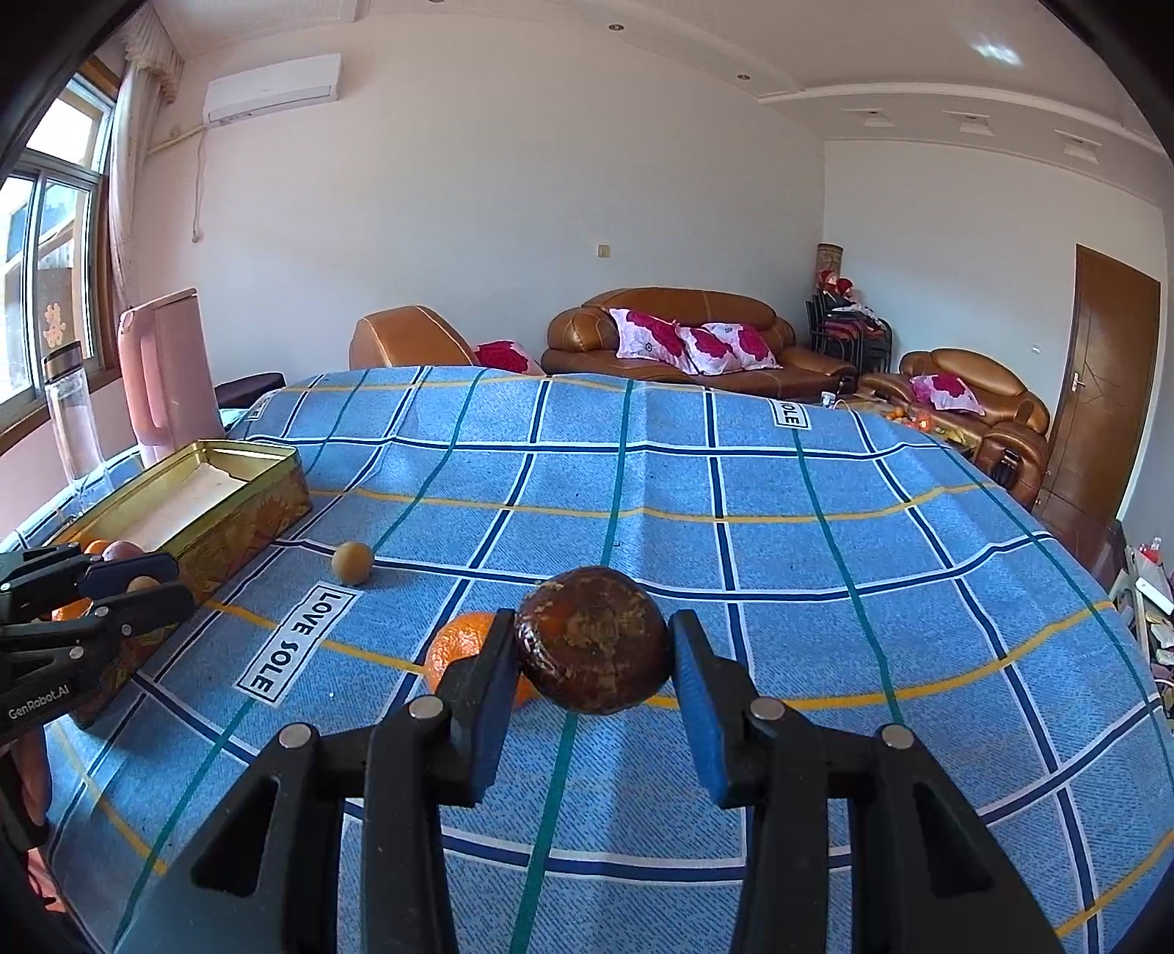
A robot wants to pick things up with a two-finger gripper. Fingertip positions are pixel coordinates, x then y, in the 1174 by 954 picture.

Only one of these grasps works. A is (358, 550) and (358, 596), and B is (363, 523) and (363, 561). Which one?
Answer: A

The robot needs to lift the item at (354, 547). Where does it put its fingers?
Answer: [[327, 557], [389, 586]]

